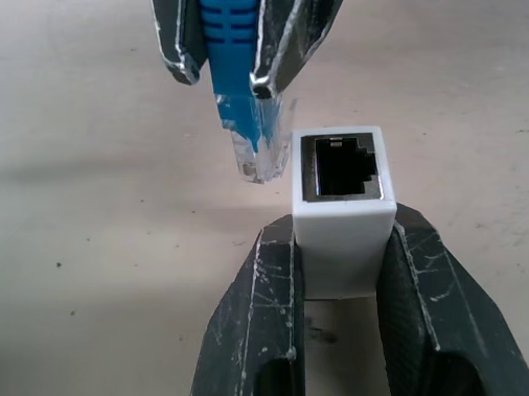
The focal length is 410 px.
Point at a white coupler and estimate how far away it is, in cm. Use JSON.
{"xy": [344, 200], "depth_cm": 7.4}
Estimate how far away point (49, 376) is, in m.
0.080
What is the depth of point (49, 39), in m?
0.152
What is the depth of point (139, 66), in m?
0.140
